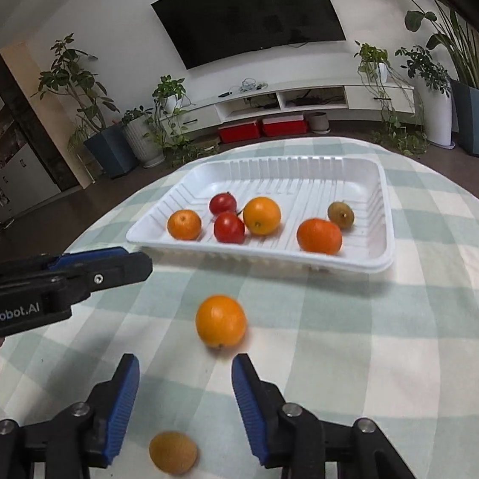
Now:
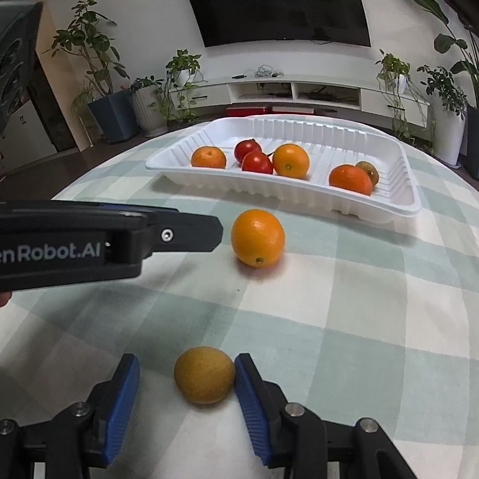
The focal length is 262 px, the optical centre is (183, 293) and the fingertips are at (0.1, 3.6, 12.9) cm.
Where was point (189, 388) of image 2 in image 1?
[159, 464]
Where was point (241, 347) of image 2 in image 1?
[206, 425]
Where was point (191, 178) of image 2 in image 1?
[168, 247]
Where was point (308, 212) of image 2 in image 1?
[278, 275]
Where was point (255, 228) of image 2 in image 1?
[215, 316]
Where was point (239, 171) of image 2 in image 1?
[209, 242]
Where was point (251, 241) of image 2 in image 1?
[212, 329]
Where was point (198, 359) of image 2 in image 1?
[168, 443]
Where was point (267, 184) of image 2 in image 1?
[236, 253]
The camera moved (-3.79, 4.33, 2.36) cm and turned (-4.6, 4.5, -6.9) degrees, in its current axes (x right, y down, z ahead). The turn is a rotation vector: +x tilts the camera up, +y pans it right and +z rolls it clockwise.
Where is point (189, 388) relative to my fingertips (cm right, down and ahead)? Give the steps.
In image 1: (159, 464)
Lens distortion: too large to triangulate
Depth ~ 10.7 cm
Right of the camera ~ 0.2 cm
Down from the camera ~ 4.1 cm
From the fingertips = (right, down, depth) - fingertips = (0.2, 4.1, 10.7) - (0.1, 3.6, 12.9) = (0.1, 0.5, -2.2) cm
Is that point where the fingertips would close? yes
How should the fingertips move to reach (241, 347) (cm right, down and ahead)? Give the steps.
In image 1: (206, 425)
Lens distortion: noticeable, but triangulation still works here
With the camera's turn undone = (206, 425) rotated by (4.6, -4.5, 6.9) degrees = (171, 400)
Parallax in x = 171 - 241 = -70 px
Pixels from centre = 171 - 183 = -12 px
Depth = (focal length * move right - pixels from centre * move ahead) / parallax = (262 * (-3.79) - (-12) * 2.36) / (-70) = (-992.98 - (-28.32)) / (-70) = -964.66 / (-70) = 13.8 cm
Right of the camera ~ 3.2 cm
Down from the camera ~ 2.9 cm
From the fingertips = (right, down, depth) - fingertips = (3.2, 2.9, 13.8) - (0.1, 3.6, 12.9) = (3.1, -0.7, 0.9) cm
Is that point where the fingertips would close? maybe
